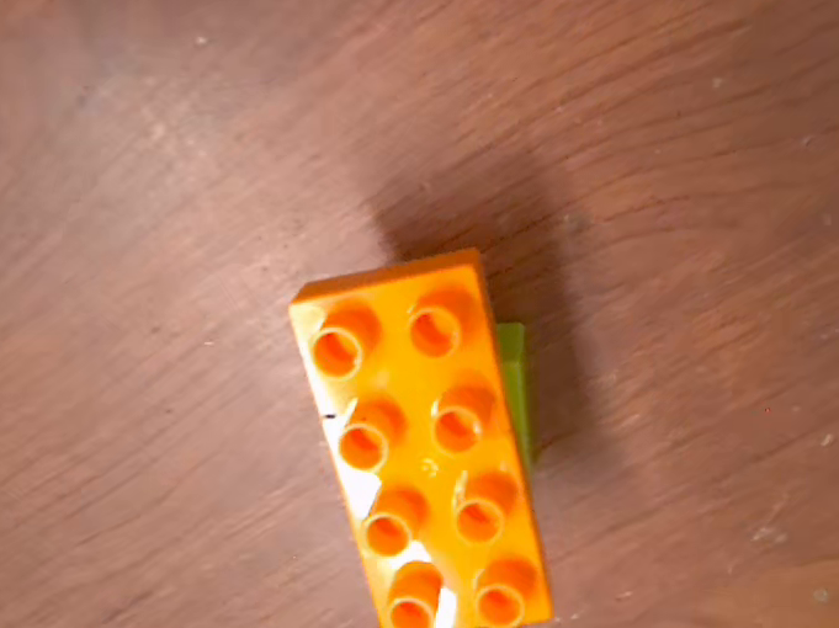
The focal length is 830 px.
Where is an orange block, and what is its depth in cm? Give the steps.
Location: (392, 330)
Endpoints: (337, 472), (515, 434)
Span in pixels = √((515 − 337)² + (472 − 434)²) = 182 px
Physical span ≈ 3.2 cm
Distance from the camera = focal length × physical span / span in pixels = 830 × 3.2 / 182 = 14.6 cm
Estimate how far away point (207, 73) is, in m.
0.16
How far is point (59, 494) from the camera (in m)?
0.19
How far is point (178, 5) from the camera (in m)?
0.15
